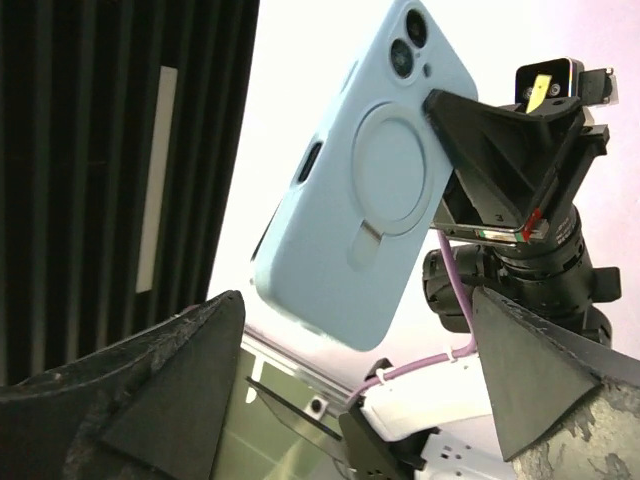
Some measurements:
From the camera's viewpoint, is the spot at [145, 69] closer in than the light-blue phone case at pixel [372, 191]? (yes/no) No
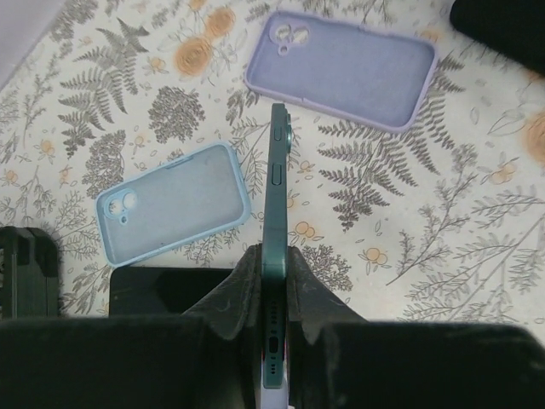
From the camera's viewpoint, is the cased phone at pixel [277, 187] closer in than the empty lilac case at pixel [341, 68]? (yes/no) Yes
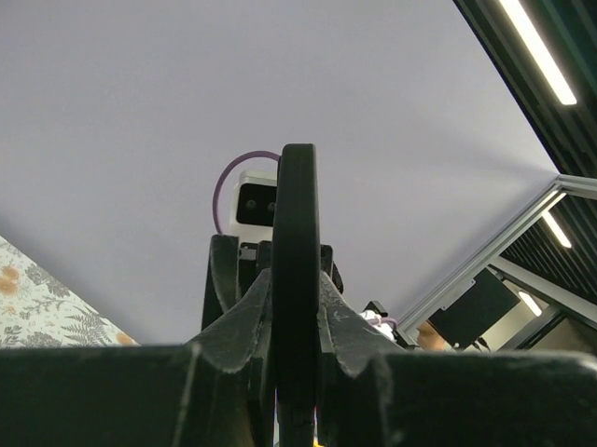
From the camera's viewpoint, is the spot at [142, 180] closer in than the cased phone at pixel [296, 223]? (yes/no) No
